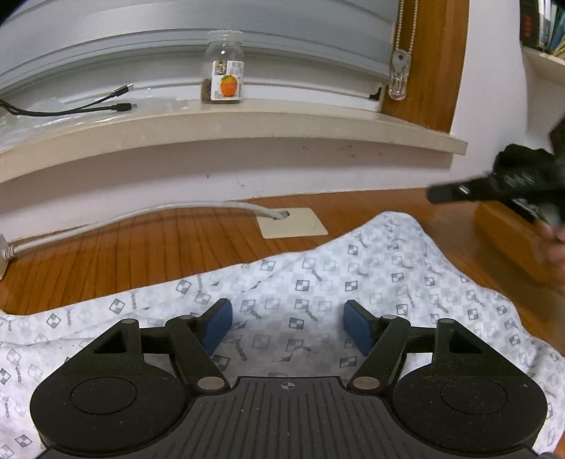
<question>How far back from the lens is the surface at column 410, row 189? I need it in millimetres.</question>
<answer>412 mm</answer>
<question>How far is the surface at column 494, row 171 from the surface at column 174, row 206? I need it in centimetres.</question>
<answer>74.8 cm</answer>
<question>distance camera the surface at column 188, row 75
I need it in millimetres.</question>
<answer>269 mm</answer>
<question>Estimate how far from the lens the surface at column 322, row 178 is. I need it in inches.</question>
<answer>13.4 in</answer>
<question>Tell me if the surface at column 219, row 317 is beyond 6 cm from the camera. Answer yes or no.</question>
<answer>yes</answer>
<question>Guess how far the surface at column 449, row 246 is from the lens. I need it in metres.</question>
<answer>0.274 m</answer>
